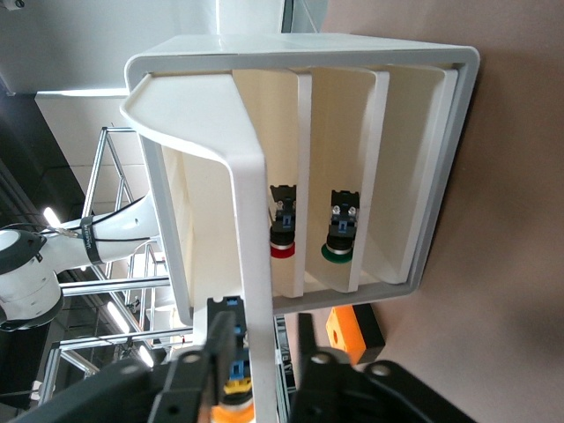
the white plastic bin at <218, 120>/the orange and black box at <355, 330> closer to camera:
the white plastic bin
